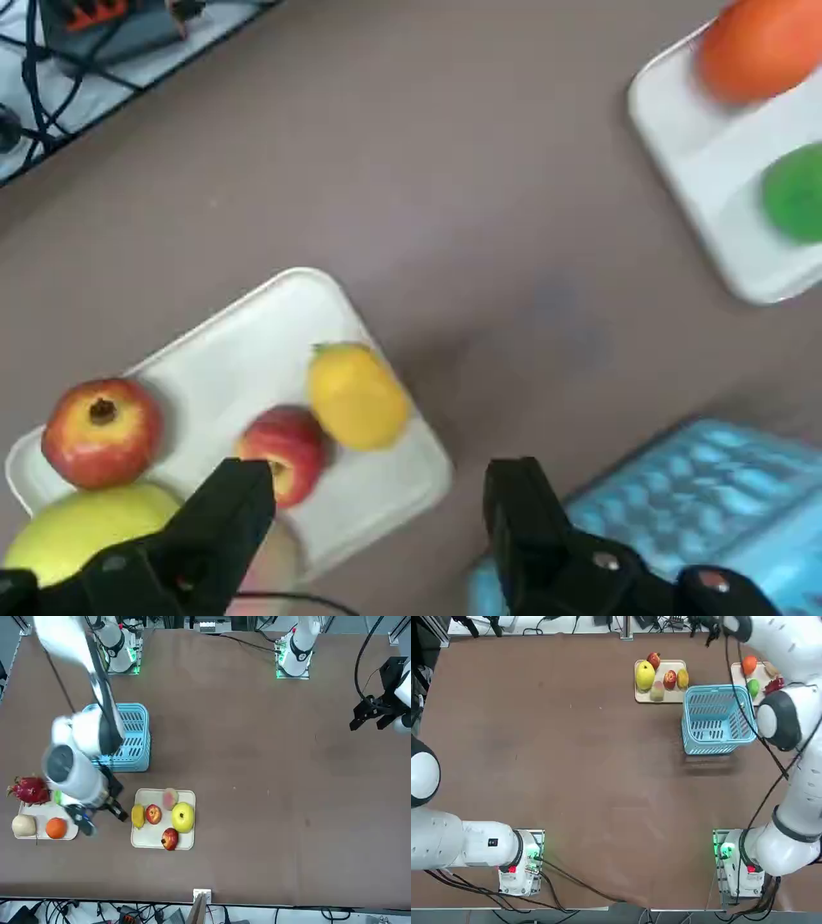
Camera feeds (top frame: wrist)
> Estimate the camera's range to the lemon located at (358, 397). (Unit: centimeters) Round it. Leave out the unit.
35
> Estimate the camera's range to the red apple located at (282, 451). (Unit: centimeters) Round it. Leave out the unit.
35
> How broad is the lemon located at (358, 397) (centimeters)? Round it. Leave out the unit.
7
